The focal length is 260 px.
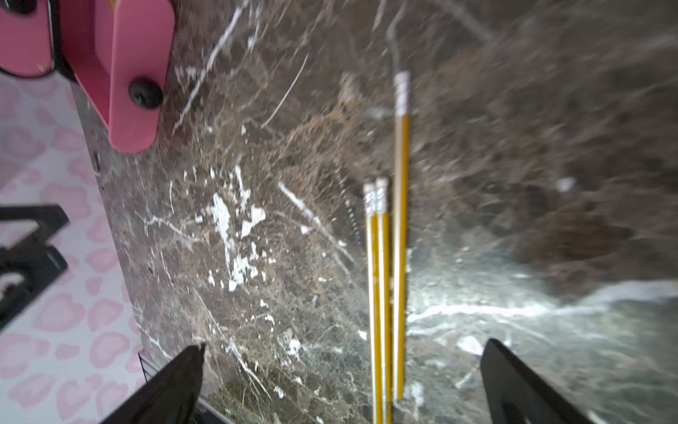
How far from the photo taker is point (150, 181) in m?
0.374

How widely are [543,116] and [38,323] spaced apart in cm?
82.1

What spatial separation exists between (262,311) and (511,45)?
0.880 feet

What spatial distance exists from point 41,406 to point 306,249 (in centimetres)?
70.9

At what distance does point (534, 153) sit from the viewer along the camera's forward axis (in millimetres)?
118

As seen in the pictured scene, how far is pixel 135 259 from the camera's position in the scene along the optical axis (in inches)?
19.40

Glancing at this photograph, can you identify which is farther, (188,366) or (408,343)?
(408,343)

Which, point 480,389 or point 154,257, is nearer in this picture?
point 480,389

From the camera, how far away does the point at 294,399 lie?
0.266 m

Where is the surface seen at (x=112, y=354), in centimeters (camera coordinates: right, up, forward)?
(-52.2, -30.5, 58.6)

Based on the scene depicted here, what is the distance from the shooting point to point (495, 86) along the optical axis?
121mm

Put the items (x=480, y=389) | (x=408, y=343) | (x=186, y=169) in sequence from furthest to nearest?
(x=186, y=169), (x=408, y=343), (x=480, y=389)

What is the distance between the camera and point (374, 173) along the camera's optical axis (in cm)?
16.4

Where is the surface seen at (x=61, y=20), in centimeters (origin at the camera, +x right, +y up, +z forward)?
(-33.5, 21.5, 30.1)

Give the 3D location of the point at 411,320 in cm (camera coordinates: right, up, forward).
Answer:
(4.5, -6.4, 17.0)

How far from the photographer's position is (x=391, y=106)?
14.9cm

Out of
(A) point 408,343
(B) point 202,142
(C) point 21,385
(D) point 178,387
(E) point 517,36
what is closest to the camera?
(D) point 178,387

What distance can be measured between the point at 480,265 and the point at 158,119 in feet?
1.218

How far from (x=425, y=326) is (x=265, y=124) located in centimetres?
17.8

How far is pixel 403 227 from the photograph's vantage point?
0.518 feet

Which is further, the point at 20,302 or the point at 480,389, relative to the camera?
the point at 480,389

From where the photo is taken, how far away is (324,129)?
17.9 cm

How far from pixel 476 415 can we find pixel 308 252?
141 mm
